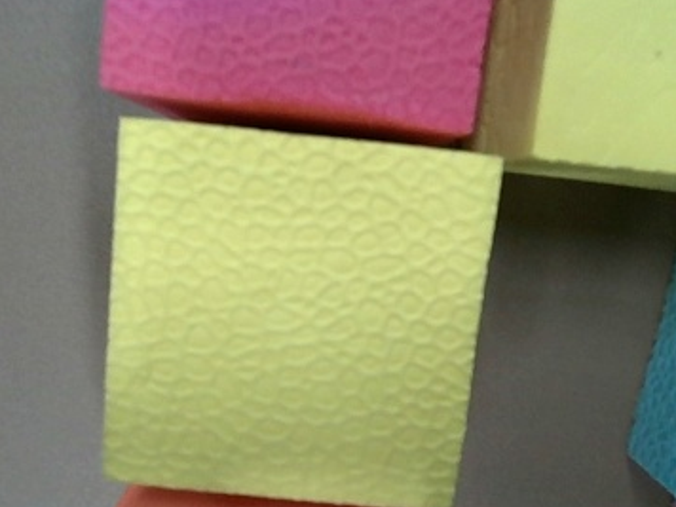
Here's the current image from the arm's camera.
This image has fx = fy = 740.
(1) From the camera's point of view, which is nearer: pixel (509, 310) or pixel (175, 228)? Reply in plain English.
Solution: From the camera's viewpoint, the closer of pixel (509, 310) and pixel (175, 228) is pixel (175, 228).
(2) which one is more distant pixel (105, 112) or pixel (124, 280)
Reply in plain English.
Solution: Ranking pixel (105, 112) and pixel (124, 280) by depth, the farther comes out as pixel (105, 112).
(3) camera to pixel (439, 131) distance pls
(Unit: mm) Reply in plain English.
Solution: From the viewpoint of this photo, pixel (439, 131) is 117 millimeters away.
